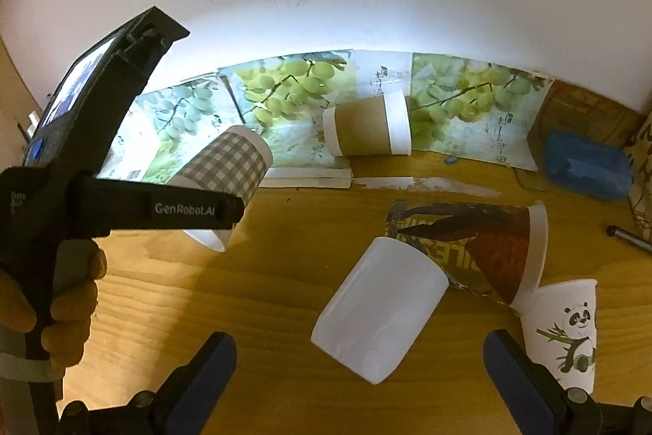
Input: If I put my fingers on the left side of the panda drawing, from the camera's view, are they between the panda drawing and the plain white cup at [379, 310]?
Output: yes
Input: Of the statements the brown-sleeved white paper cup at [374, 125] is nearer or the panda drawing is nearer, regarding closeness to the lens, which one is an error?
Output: the brown-sleeved white paper cup is nearer
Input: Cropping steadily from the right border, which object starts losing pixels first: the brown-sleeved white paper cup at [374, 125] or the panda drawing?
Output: the panda drawing
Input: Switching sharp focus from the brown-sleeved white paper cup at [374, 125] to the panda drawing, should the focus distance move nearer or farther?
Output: nearer
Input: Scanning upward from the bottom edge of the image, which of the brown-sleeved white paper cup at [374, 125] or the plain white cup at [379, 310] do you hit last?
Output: the brown-sleeved white paper cup
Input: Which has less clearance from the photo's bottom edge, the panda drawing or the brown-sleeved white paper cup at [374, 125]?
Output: the panda drawing
